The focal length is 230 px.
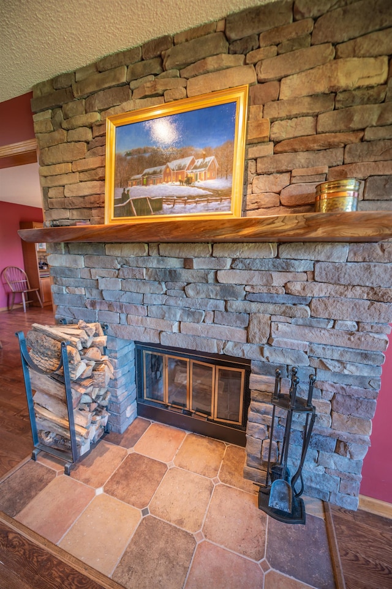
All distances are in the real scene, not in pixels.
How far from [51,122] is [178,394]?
2186mm

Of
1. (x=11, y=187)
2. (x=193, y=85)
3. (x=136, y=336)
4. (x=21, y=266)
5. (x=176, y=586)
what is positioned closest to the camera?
(x=176, y=586)

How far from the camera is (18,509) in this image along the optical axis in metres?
1.24

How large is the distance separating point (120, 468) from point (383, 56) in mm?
2521

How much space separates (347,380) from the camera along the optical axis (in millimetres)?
1182

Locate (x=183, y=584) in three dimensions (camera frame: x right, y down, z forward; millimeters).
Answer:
(-53, 1221, 978)

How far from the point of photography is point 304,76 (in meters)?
1.07

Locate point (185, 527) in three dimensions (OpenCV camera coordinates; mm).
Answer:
(-54, 1185, 1181)

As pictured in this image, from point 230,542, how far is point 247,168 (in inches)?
73.4

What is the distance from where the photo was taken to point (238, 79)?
1.16 m

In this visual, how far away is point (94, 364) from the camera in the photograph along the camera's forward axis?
1588mm

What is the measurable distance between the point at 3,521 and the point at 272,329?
67.0 inches

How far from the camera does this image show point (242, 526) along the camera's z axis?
1.19m

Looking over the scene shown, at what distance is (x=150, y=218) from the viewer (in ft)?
4.51

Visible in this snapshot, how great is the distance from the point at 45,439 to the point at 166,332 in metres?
1.12

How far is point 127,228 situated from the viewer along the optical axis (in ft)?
3.86

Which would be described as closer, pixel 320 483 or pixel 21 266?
pixel 320 483

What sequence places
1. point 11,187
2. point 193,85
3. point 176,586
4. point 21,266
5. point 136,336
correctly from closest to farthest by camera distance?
point 176,586, point 193,85, point 136,336, point 11,187, point 21,266

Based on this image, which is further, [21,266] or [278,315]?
[21,266]

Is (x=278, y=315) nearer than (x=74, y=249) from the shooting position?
Yes

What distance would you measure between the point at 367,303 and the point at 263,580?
129 cm

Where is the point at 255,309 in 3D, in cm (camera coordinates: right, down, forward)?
(32, 8, 126)

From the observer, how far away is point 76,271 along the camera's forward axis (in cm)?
165
